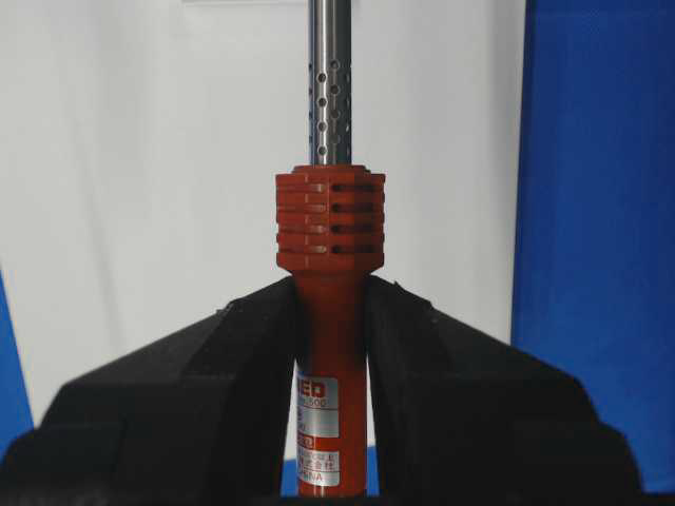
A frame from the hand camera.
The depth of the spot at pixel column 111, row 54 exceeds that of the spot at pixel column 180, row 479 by 19.0 cm.
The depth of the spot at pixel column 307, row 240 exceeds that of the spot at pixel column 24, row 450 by 7.8 cm.
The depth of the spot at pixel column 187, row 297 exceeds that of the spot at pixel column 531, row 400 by 21.7 cm.
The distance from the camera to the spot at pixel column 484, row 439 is 7.4 cm.
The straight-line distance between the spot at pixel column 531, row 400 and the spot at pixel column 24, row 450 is 5.5 cm.
